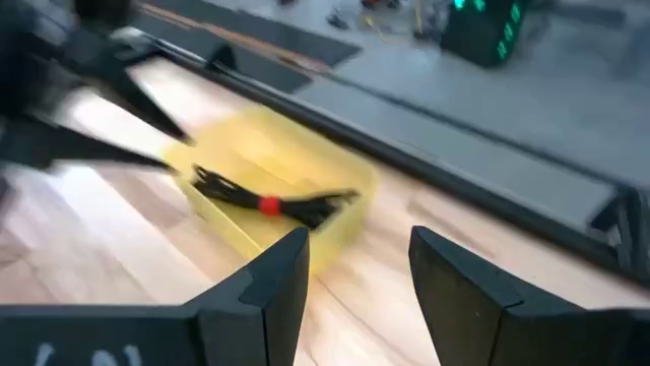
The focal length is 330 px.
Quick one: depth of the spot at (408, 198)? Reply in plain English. The depth of the spot at (408, 198) is 36.7 centimeters.
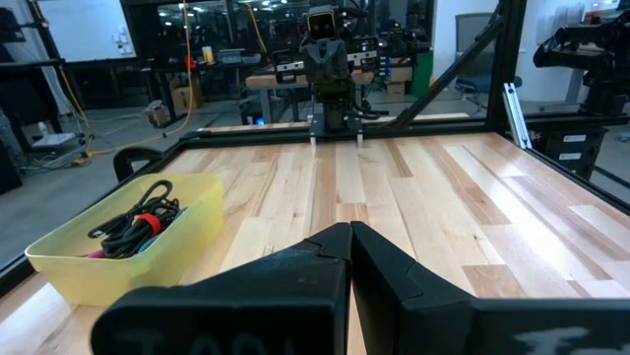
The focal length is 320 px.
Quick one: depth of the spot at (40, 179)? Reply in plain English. The depth of the spot at (40, 179) is 302.8 centimeters.
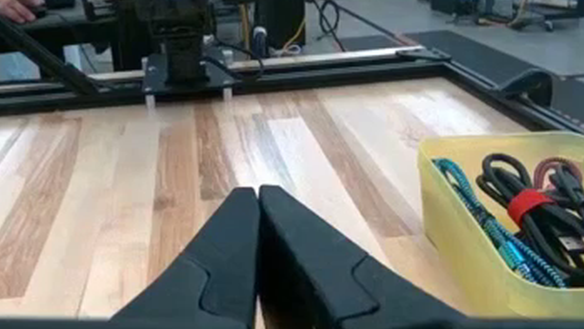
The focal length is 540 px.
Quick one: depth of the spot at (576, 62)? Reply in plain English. The depth of the spot at (576, 62) is 330.8 centimeters.
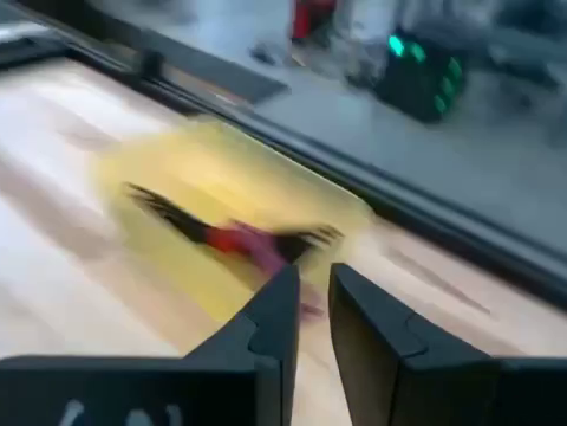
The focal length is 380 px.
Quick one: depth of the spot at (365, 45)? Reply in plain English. The depth of the spot at (365, 45) is 299.0 centimeters.
